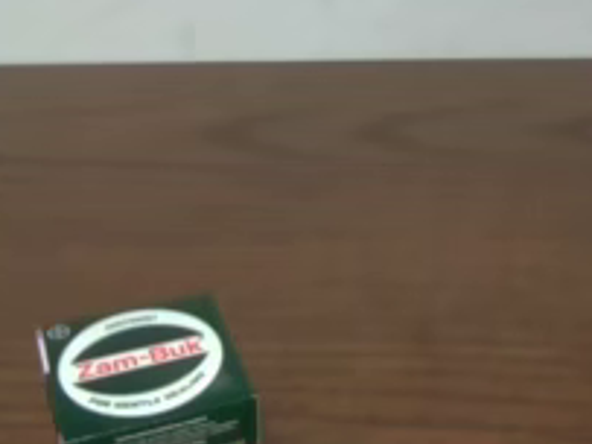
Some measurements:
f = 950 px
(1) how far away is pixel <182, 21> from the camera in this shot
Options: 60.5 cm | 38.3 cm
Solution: 60.5 cm
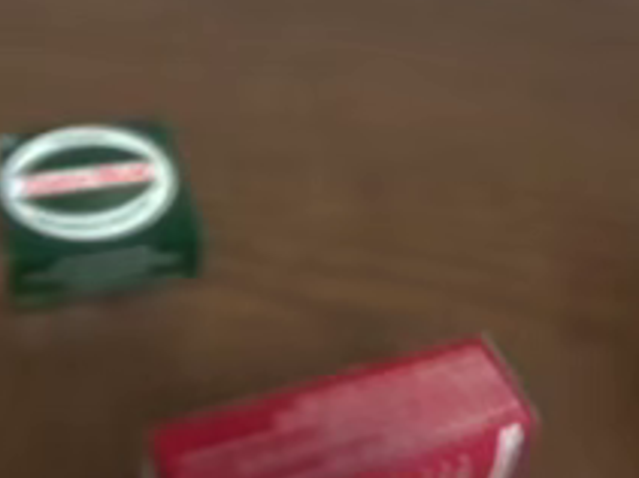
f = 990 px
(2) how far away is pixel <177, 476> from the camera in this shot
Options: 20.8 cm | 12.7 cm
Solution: 20.8 cm
